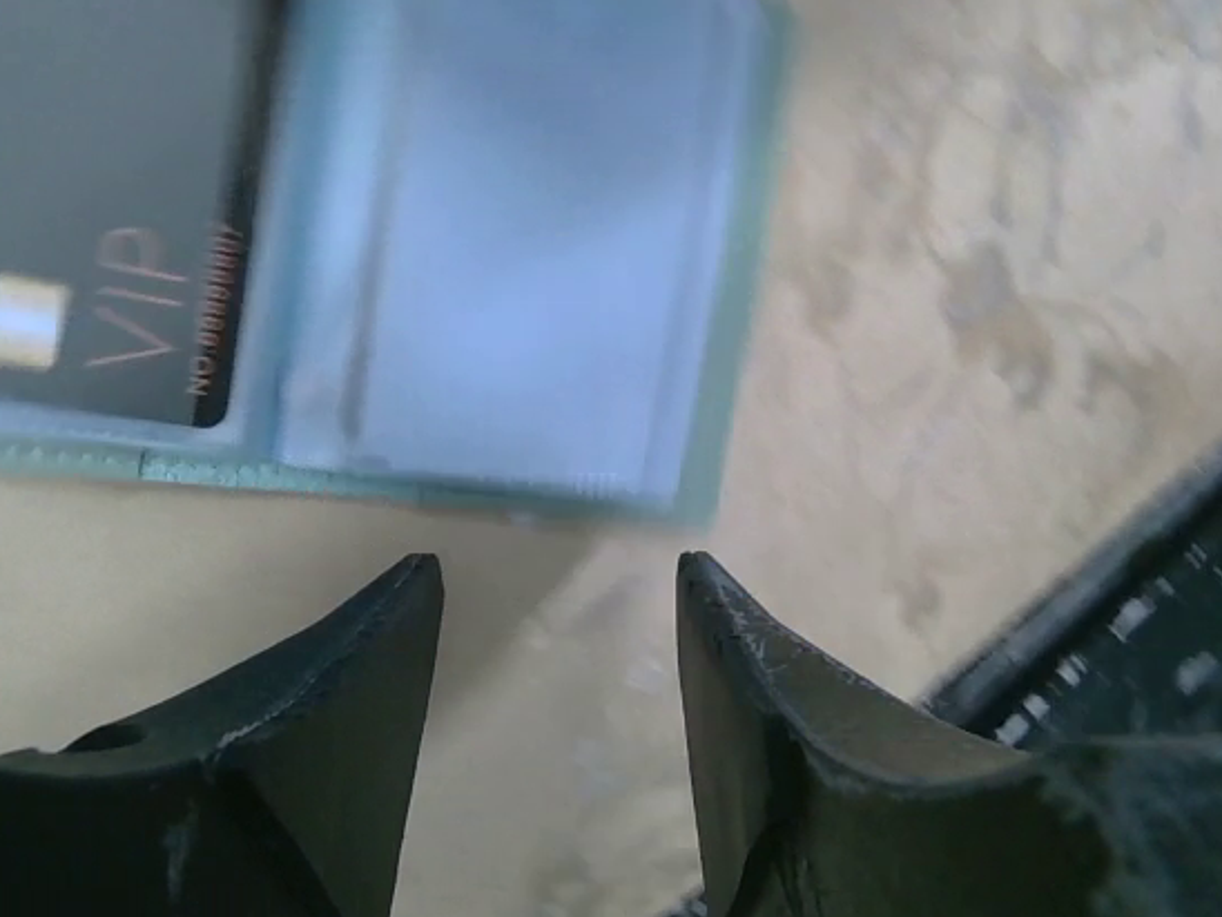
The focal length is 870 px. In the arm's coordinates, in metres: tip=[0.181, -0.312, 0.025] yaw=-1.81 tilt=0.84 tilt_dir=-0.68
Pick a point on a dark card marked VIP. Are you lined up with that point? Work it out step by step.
Dark card marked VIP: pixel (79, 175)
Spot straight below the gripper: (525, 555)
Error right in the image ≈ -0.069 m
Error up in the image ≈ 0.062 m
Image right, in the arm's axes = (cos(yaw), sin(yaw)) = (cos(-1.81), sin(-1.81)) = (-0.237, -0.972)
Image up, in the arm's axes = (-sin(yaw), cos(yaw)) = (0.972, -0.237)
Move = error right * image right + error up * image up = -0.069 * (-0.237, -0.972) + 0.062 * (0.972, -0.237) = (0.077, 0.052) m
Goal = tip + move = (0.181, -0.312) + (0.077, 0.052) = (0.258, -0.260) m
Length of the move = sqrt(0.077^2 + 0.052^2) = 0.093 m
Lined up (within 0.02 m)? 0.093 >= 0.02, so no
